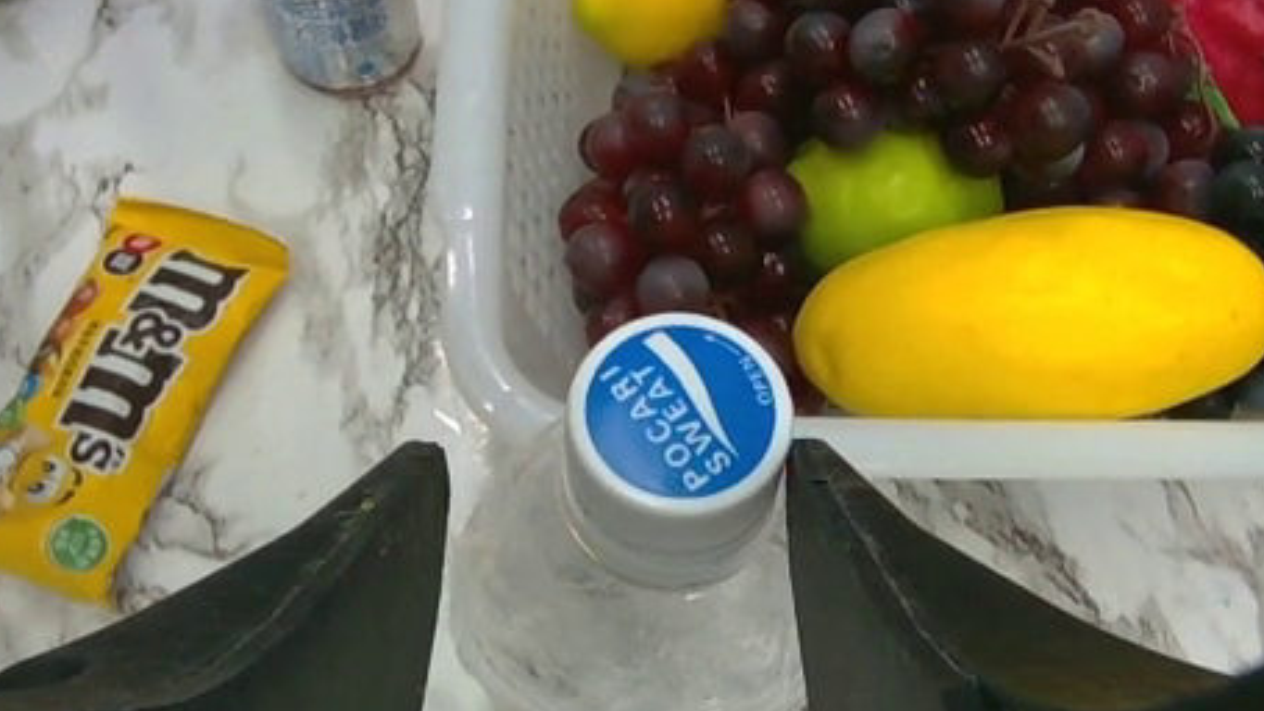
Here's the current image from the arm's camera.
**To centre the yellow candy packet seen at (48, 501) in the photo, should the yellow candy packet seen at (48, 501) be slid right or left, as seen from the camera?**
right

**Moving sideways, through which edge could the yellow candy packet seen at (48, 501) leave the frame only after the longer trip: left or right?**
right

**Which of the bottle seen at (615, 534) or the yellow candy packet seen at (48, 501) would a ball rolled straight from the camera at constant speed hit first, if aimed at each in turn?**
the bottle

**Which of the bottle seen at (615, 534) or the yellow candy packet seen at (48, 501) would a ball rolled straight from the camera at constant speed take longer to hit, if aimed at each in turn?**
the yellow candy packet

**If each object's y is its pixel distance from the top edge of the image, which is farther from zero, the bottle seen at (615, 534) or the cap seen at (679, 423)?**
the bottle

